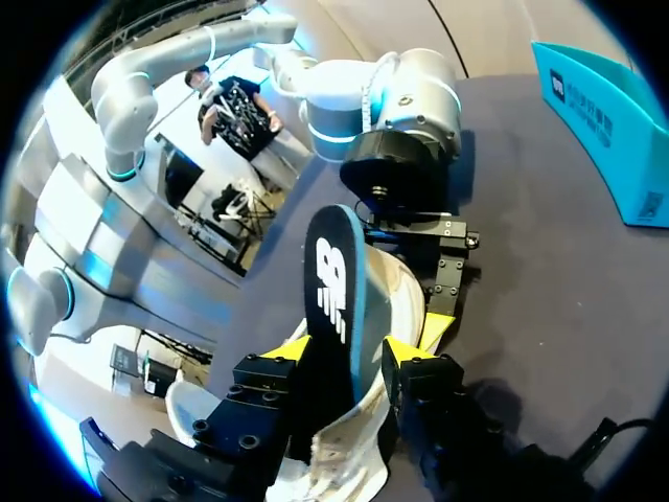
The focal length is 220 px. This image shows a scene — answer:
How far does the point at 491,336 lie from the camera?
155mm

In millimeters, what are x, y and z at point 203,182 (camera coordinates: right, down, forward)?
(-1820, -929, 2194)

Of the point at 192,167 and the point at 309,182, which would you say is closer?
the point at 309,182

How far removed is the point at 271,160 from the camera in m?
1.455

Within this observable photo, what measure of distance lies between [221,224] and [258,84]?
5.555ft

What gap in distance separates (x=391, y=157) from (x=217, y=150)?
2.971 m

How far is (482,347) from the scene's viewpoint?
15.5 cm

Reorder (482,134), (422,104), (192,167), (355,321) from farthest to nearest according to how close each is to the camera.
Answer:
(192,167) > (482,134) > (422,104) > (355,321)

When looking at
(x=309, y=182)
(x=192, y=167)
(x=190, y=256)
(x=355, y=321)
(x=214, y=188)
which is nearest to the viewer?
(x=355, y=321)

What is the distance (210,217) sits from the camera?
2327 millimetres

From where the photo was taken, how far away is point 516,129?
24.6 centimetres

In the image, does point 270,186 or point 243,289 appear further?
point 270,186

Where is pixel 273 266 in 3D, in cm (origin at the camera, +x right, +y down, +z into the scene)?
(-14.1, 1.7, 39.1)

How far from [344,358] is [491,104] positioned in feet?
1.748

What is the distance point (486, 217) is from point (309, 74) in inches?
14.30

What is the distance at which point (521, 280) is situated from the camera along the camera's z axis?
16.1cm

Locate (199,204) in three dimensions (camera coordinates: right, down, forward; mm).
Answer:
(-1863, -652, 2217)

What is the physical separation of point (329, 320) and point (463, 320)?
0.441 feet

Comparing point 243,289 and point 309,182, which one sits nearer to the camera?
point 243,289

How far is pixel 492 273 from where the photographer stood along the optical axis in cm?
18.3

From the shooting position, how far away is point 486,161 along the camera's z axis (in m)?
0.252

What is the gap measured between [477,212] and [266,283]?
350 millimetres

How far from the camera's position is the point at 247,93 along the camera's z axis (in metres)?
1.116
